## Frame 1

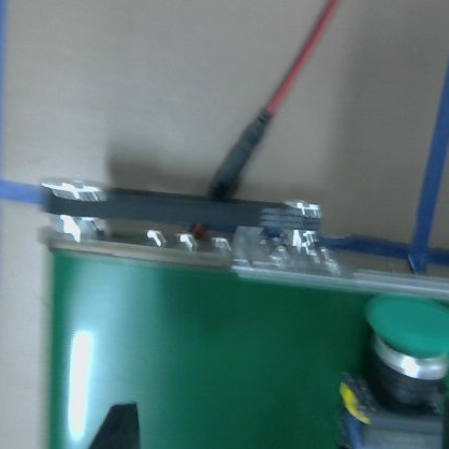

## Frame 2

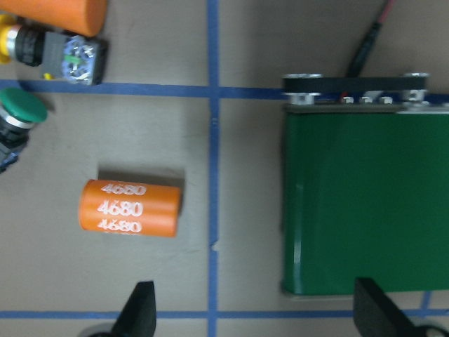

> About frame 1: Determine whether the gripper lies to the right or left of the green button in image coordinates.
left
